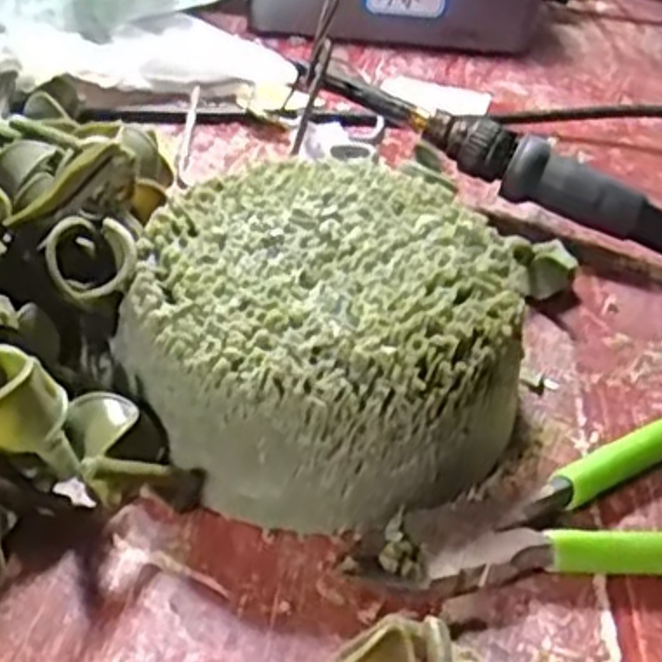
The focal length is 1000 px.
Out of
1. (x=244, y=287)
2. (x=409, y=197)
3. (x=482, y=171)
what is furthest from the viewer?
(x=482, y=171)

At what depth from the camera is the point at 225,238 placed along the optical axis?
10.31 inches

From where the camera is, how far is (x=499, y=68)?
45.1 cm

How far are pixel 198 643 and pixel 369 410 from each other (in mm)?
64

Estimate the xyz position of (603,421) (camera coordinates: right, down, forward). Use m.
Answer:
(0.077, 0.025, 0.290)

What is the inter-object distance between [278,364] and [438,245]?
6.2cm

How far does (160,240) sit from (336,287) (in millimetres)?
50

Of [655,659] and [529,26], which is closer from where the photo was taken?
[655,659]

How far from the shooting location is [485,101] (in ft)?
1.40

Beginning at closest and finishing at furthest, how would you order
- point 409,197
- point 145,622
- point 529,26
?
point 145,622
point 409,197
point 529,26

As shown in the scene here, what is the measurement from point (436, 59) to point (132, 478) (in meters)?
0.29

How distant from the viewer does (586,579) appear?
0.25 metres

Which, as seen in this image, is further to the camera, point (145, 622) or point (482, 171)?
point (482, 171)

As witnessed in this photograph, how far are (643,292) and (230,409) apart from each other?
0.549 feet

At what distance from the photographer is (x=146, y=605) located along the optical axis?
0.23 m

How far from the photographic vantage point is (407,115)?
35.3 cm

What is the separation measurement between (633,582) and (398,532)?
5.8 centimetres

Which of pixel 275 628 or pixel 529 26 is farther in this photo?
pixel 529 26

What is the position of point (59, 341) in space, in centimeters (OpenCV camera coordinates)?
(-7.3, 0.3, 26.7)

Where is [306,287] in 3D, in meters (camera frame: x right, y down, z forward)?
(-0.006, -0.011, 0.251)

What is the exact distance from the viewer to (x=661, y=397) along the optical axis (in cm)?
30.2

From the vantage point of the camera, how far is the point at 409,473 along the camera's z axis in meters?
0.24

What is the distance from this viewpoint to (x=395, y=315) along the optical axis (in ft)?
0.80
